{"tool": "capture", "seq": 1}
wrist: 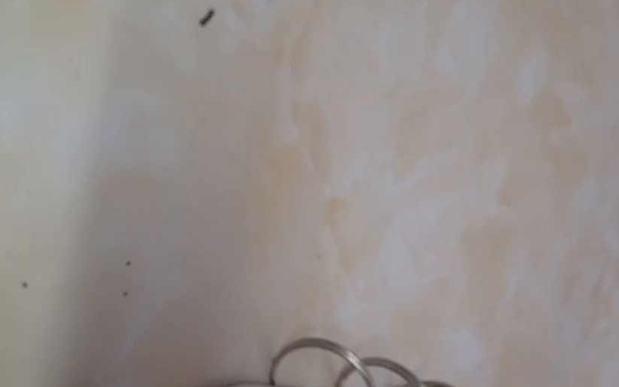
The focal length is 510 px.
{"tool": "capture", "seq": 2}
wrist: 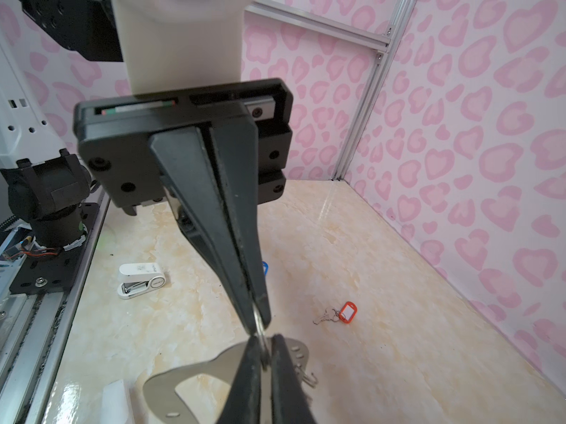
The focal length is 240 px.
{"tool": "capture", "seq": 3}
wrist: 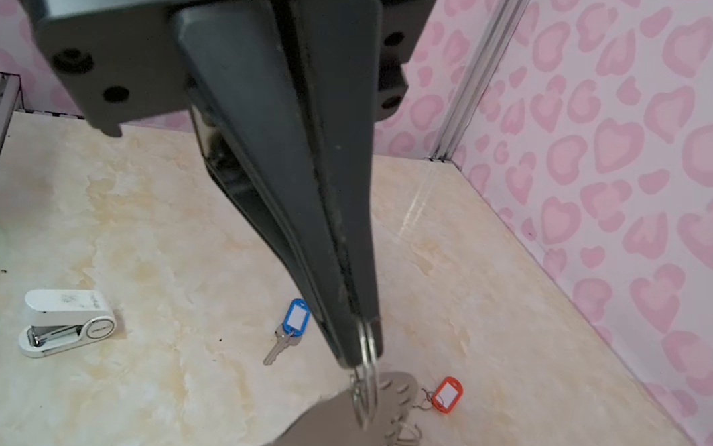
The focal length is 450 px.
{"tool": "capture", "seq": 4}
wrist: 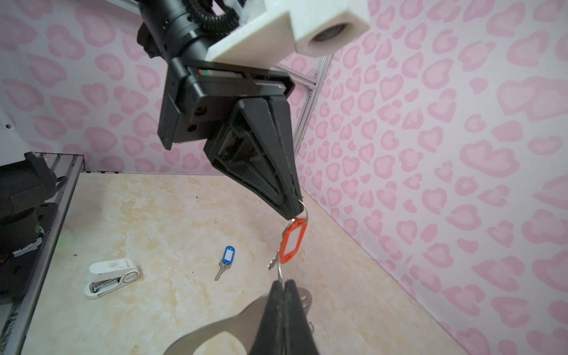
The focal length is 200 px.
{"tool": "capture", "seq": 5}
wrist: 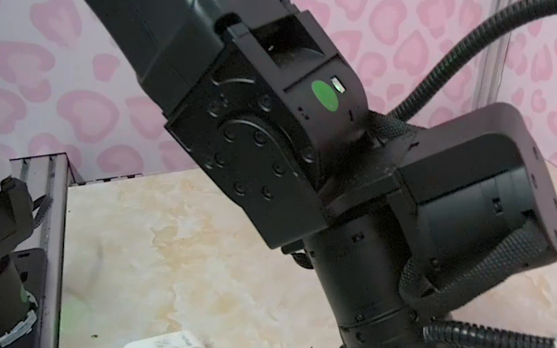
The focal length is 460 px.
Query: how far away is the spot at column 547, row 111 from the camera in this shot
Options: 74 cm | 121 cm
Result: 74 cm
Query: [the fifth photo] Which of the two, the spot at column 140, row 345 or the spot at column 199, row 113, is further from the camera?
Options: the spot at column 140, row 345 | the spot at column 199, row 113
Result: the spot at column 140, row 345
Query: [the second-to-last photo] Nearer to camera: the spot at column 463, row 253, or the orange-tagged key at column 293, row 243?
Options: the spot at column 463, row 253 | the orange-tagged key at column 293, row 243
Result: the orange-tagged key at column 293, row 243
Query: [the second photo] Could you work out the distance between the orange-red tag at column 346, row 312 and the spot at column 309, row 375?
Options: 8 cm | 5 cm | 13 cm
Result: 13 cm
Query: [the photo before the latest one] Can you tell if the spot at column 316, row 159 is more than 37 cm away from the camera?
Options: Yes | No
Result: Yes
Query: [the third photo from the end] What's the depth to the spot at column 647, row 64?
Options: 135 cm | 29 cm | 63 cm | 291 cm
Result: 63 cm
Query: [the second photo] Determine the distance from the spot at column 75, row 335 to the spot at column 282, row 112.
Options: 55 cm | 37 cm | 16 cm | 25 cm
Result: 37 cm
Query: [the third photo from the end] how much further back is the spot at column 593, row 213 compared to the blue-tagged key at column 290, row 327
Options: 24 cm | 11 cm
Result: 24 cm
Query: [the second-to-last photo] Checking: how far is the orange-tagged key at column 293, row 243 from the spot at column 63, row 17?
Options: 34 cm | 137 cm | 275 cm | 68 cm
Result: 68 cm
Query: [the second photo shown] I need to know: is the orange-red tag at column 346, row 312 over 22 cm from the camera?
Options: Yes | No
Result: Yes
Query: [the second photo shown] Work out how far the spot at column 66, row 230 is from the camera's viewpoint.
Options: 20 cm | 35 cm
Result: 35 cm
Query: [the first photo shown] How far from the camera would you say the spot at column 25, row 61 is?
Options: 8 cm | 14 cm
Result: 8 cm
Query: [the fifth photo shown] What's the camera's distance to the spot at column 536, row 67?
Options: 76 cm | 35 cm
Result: 76 cm
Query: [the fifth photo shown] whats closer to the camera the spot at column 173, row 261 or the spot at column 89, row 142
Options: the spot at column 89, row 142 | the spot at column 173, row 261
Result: the spot at column 173, row 261
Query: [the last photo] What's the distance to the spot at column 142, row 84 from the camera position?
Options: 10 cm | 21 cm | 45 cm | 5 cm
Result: 21 cm
